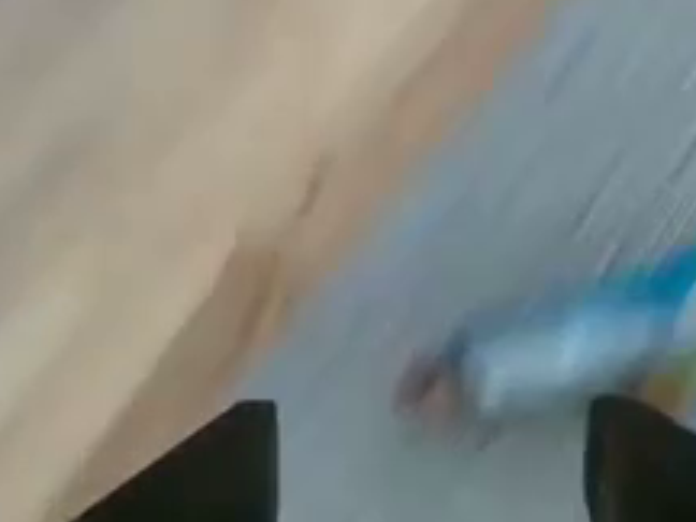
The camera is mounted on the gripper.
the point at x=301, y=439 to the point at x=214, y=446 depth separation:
15 cm
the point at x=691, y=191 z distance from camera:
28 cm
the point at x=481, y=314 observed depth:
26 cm
